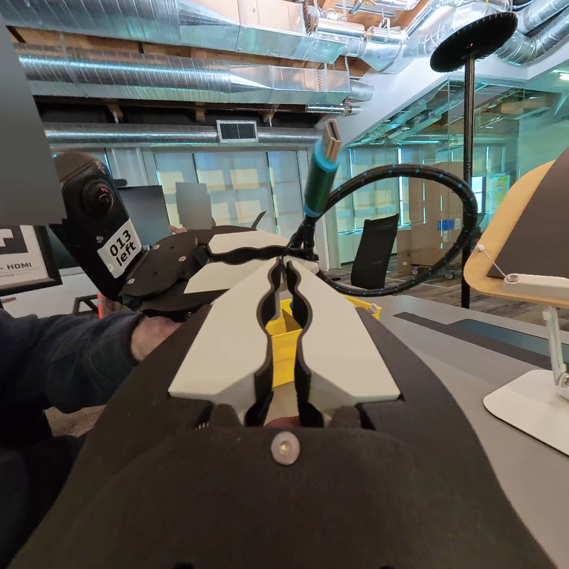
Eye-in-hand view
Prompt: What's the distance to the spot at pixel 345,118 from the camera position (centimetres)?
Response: 421.4 centimetres

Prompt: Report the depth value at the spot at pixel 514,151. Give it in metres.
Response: 3.893 metres

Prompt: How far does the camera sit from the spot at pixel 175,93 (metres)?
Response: 2.783 metres

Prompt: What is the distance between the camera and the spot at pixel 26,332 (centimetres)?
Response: 29.8 centimetres

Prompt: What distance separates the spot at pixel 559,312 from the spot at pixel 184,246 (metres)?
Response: 3.061 metres

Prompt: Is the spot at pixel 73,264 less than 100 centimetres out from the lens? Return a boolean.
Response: false

